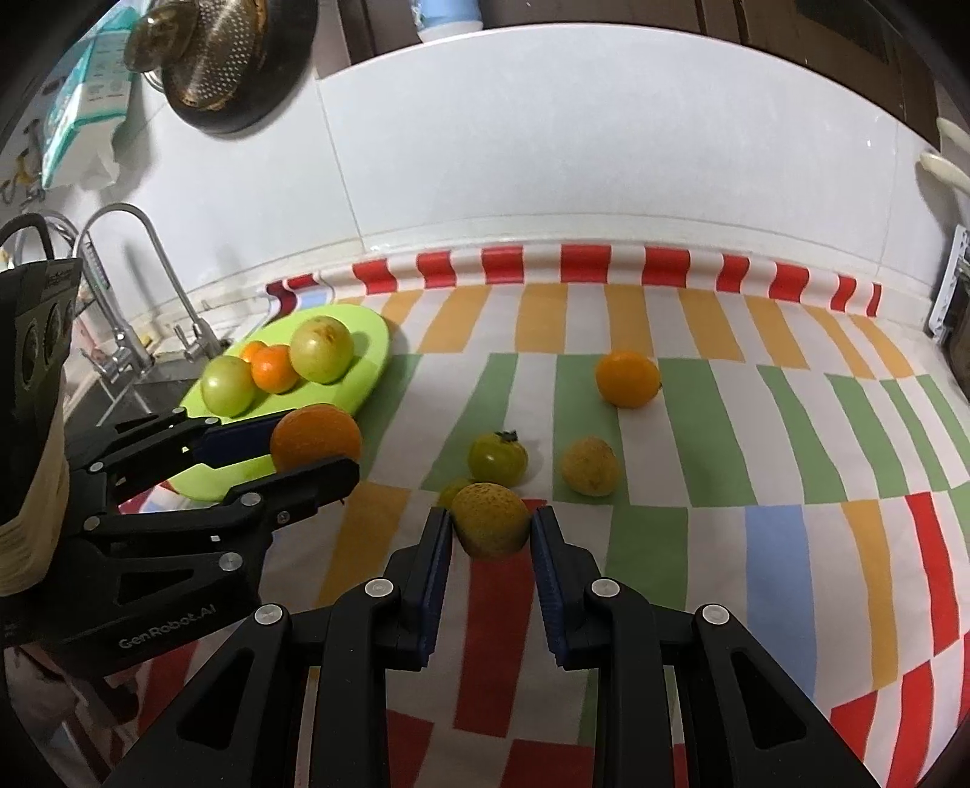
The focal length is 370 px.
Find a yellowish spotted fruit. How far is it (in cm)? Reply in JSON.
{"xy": [491, 519], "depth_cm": 11.1}
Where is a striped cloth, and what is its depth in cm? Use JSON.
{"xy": [698, 425], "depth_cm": 19.2}
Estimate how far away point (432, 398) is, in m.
0.24
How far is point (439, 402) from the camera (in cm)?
23.7
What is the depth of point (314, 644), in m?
0.06
